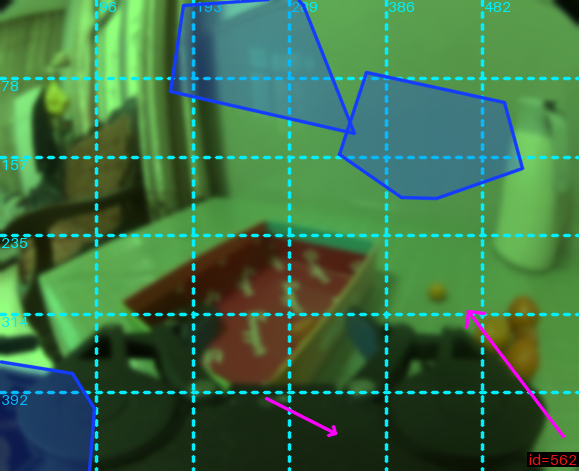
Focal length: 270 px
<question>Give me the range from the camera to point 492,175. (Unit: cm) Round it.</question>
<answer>39</answer>
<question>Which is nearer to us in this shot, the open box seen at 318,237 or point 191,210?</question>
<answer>open box seen at 318,237</answer>
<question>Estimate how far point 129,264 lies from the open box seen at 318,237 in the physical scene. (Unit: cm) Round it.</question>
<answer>32</answer>
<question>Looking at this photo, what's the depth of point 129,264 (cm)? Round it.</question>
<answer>41</answer>
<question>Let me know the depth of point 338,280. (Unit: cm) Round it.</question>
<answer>34</answer>
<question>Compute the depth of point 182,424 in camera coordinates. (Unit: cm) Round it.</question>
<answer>4</answer>
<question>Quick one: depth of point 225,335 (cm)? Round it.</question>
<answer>26</answer>
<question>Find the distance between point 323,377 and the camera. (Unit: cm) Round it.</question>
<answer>21</answer>
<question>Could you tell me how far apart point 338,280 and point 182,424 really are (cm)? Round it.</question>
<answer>31</answer>
